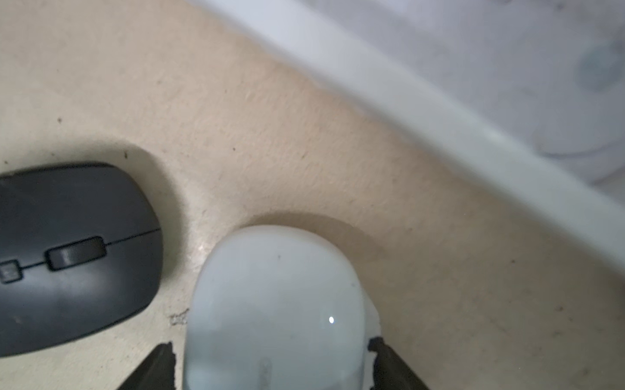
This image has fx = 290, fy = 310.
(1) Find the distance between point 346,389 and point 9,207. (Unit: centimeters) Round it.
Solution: It's about 12 centimeters.
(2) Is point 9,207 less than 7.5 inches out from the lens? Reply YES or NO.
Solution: YES
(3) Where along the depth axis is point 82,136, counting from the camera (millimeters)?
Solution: The camera is 102 millimeters from point 82,136.
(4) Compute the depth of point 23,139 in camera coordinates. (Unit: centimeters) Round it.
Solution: Approximately 10 centimeters.
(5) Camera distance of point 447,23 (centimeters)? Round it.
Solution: 10 centimeters from the camera.
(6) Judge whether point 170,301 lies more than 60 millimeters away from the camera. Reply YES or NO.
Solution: YES
